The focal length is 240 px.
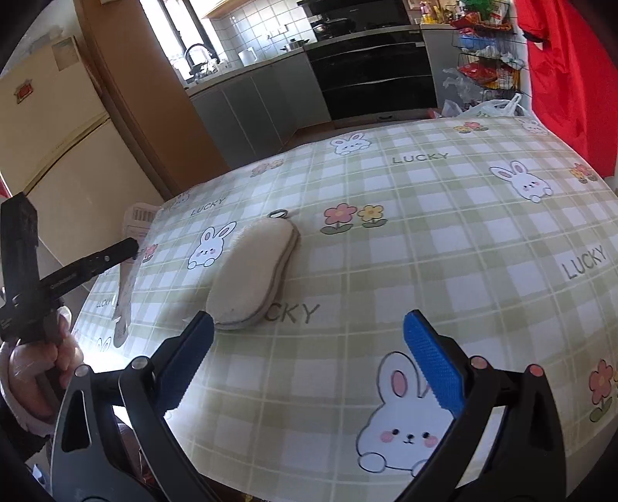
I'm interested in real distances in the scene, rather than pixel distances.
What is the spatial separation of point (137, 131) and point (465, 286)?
101.7 cm

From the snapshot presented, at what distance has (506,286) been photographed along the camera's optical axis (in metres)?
0.151

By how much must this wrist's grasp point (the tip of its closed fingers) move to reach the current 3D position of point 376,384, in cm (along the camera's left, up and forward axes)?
(-4.7, -6.3, 1.8)

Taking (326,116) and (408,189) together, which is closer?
(408,189)

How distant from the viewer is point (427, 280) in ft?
0.621

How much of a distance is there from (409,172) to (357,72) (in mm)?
1692

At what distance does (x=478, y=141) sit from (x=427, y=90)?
1.589 m

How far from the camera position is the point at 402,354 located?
155 mm

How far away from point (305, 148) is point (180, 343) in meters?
0.482

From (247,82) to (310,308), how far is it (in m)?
1.646

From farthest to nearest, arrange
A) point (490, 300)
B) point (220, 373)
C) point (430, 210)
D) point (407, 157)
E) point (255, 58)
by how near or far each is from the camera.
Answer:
point (255, 58)
point (407, 157)
point (430, 210)
point (220, 373)
point (490, 300)

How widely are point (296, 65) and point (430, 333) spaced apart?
205.0 centimetres

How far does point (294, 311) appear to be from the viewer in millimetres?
216

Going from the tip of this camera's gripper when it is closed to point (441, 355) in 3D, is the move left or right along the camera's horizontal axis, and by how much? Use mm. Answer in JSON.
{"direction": "right", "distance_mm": 49}

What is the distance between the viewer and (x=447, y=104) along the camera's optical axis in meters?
1.033

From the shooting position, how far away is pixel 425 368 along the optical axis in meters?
0.084

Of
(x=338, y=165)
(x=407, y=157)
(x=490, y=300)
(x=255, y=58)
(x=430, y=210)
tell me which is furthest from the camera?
(x=255, y=58)

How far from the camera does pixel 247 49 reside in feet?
5.923

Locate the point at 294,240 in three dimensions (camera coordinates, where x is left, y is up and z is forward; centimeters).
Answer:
(1.8, 0.8, 27.5)

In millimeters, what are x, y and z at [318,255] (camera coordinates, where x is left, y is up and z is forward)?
(-10, -8, 256)

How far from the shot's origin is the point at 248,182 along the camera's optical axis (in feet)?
1.521

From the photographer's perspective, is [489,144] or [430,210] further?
[489,144]

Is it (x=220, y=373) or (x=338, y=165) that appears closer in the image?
(x=220, y=373)

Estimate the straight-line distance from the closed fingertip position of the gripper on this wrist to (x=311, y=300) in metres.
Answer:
0.091

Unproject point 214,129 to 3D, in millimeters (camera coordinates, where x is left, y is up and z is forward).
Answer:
(508, 628, 1083)

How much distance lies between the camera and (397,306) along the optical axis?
0.605 ft

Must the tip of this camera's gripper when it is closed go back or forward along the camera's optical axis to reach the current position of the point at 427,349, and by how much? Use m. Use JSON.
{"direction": "back", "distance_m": 0.044}
